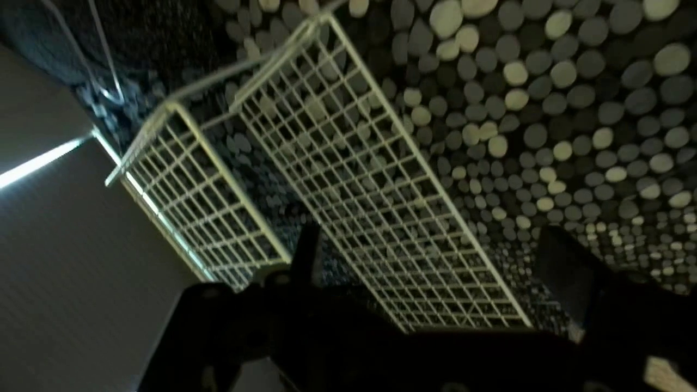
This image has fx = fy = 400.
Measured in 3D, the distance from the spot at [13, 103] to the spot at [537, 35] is 721 mm.
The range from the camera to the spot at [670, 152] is 359 mm.
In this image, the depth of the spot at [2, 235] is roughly 620 mm.
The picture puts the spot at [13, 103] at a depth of 606 mm.
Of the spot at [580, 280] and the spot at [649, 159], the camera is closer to the spot at [580, 280].
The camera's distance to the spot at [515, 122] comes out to 409 mm.
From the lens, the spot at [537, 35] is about 341 mm away.
